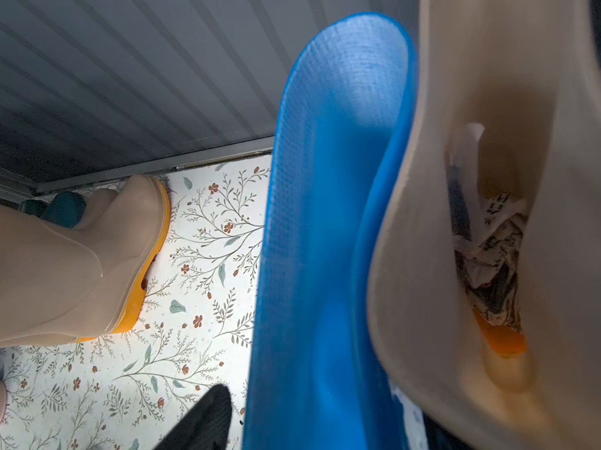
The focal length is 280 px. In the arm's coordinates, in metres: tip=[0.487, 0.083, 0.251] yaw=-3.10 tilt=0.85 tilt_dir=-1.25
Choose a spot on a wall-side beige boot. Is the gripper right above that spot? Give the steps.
Wall-side beige boot: at (37, 283)
Going straight down, the gripper lands at: (397, 366)
Error right in the image ≈ -0.379 m
Error up in the image ≈ 0.079 m
Image right, in the arm's axes = (cos(yaw), sin(yaw)) = (cos(-3.10), sin(-3.10)) = (-0.999, -0.042)
Image up, in the arm's axes = (-sin(yaw), cos(yaw)) = (0.042, -0.999)
Move = error right · image right + error up · image up = -0.379 · (-0.999, -0.042) + 0.079 · (0.042, -0.999) = (0.382, -0.063) m
New position = tip + move = (0.487, 0.083) + (0.382, -0.063) = (0.869, 0.020) m
Distance to move = √(0.382² + (-0.063)²) = 0.387 m
Lined up (within 0.02 m)? 0.387 ≥ 0.02, so no
